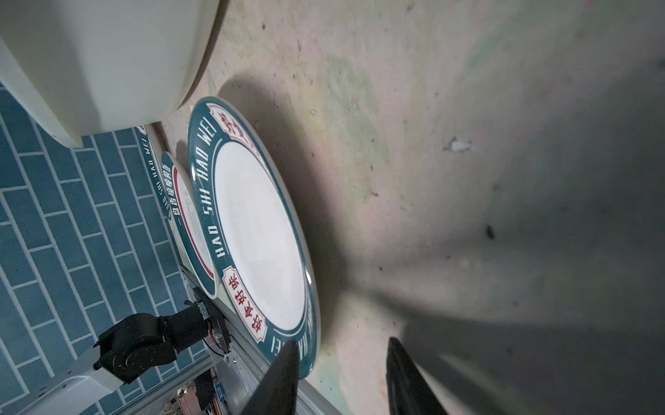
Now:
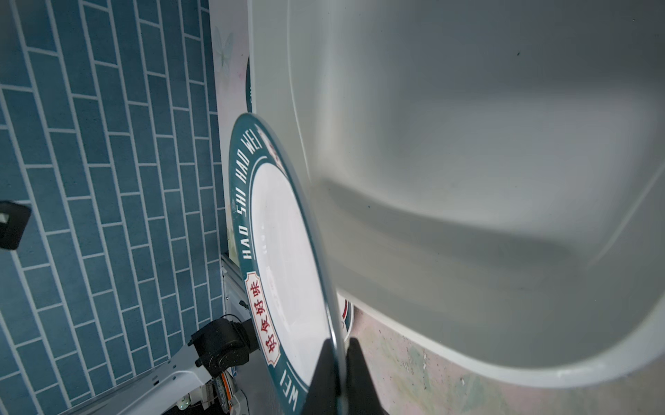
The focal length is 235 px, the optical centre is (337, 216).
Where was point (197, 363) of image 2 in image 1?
[96, 365]
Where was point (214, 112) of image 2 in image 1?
hidden
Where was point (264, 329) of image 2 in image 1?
moved
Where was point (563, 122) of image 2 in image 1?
out of view
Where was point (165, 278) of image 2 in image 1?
[117, 300]
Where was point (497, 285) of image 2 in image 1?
out of view
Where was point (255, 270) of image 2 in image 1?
moved
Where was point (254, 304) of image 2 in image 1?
moved
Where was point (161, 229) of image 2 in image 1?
[101, 247]
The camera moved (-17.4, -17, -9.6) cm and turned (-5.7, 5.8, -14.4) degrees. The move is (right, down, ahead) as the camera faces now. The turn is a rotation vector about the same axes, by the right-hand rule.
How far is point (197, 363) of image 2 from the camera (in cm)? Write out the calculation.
Match in image 1: (96, 365)
Lens distortion: small, but non-square pixels can throw off triangulation
Depth ≈ 40.0 cm
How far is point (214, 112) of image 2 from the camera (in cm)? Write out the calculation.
Match in image 1: hidden, so can't triangulate
Depth ≈ 63.2 cm
